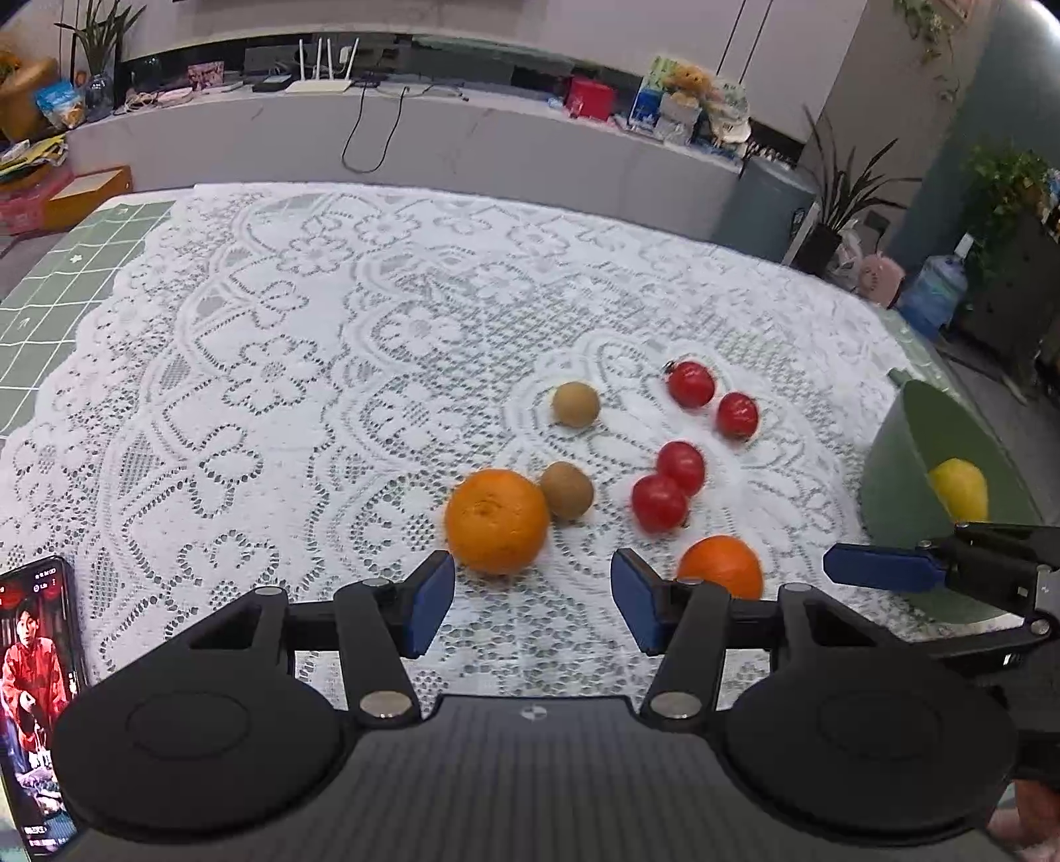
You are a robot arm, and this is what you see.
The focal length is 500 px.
- Which one is closer to the lens, the yellow fruit @ (568, 492) or the large orange @ (495, 513), in this image?
= large orange
- Tell me the width of the large orange @ (495, 513) in the real world. In inches, please. Just the number.
= 1.7
- I want to know how far the green bowl is from the camera. In inches, please. Just the number.
= 12.7
